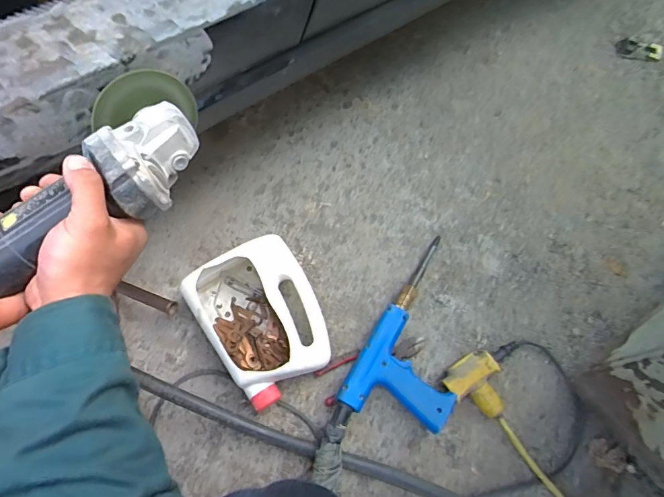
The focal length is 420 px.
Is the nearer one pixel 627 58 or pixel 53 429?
pixel 53 429

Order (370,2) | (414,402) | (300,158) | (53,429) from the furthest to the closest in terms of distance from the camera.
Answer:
(300,158) → (414,402) → (370,2) → (53,429)

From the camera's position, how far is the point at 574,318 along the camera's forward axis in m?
0.705

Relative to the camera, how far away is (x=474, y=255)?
29.16 inches

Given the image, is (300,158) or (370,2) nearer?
(370,2)

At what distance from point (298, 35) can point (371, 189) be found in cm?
35.4

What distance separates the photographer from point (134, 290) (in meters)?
0.656

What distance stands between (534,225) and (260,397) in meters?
0.560

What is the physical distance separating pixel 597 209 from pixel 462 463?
51.6cm

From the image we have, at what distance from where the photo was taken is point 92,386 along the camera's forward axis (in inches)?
11.80

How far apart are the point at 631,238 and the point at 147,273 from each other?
867 mm

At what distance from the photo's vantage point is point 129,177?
0.338 metres

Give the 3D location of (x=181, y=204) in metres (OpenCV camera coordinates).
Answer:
(-0.287, -0.084, 0.797)

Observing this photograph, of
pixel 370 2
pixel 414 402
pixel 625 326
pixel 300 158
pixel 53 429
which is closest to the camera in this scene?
pixel 53 429

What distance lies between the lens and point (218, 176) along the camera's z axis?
2.682 feet

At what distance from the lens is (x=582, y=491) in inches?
24.03

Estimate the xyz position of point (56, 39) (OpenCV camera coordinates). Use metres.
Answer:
(-0.218, -0.166, 0.330)

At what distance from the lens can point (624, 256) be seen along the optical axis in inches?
28.88

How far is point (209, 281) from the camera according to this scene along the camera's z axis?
27.81 inches

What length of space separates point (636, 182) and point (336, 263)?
0.588 meters

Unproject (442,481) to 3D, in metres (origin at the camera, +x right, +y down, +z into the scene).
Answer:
(0.162, 0.342, 0.613)

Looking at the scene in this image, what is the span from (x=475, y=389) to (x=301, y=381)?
0.269 metres

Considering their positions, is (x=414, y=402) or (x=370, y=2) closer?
(x=370, y=2)
